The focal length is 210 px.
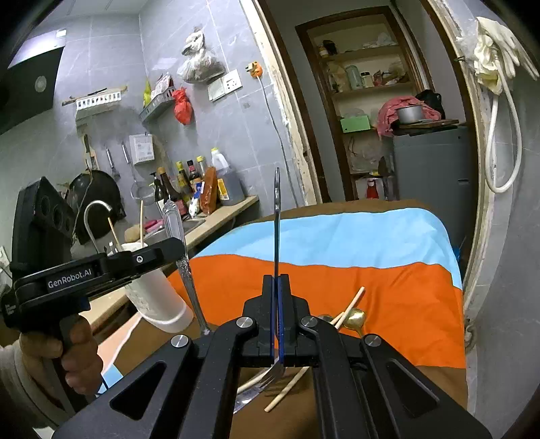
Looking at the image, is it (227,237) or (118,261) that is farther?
(227,237)

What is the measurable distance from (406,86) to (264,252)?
1.964 m

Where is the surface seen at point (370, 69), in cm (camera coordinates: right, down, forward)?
(91.0, -144.9, 132.1)

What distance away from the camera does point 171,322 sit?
260 millimetres

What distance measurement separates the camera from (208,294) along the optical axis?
1.081 ft

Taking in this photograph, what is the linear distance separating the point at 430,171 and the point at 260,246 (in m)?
0.941

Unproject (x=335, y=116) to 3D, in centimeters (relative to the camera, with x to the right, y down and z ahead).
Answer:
(58.2, -100.2, 161.4)

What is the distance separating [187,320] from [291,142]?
2.171 ft

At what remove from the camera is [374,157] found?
1680mm

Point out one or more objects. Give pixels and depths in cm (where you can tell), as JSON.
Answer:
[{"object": "gold spoon", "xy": [355, 317], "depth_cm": 20.7}, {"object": "silver fork", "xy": [277, 209]}, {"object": "white utensil holder", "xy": [159, 297], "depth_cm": 25.0}]

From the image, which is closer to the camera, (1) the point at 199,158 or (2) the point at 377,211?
(2) the point at 377,211

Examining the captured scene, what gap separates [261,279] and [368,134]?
72.27 inches

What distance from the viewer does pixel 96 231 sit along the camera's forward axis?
68.9 centimetres

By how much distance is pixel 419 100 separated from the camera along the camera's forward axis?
104.8 cm

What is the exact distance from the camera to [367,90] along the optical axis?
1.417 m

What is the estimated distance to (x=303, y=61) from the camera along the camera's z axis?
1464mm

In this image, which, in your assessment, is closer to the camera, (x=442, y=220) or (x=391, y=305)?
(x=391, y=305)

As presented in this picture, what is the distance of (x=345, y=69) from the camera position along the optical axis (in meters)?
1.416
